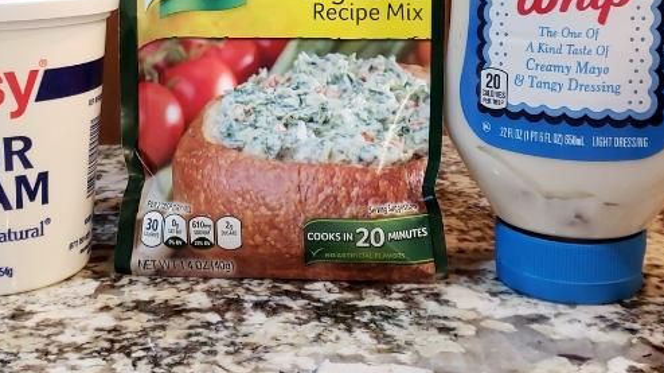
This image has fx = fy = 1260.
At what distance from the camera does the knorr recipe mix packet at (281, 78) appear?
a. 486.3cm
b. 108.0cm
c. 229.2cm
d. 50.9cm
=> d
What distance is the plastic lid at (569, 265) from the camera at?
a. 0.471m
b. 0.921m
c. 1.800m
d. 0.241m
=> a
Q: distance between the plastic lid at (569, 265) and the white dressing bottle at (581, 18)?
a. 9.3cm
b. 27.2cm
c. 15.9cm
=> a
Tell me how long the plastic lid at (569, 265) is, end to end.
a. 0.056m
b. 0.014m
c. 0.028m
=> a
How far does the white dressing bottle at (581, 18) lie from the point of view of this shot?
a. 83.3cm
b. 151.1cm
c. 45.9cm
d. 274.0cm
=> c
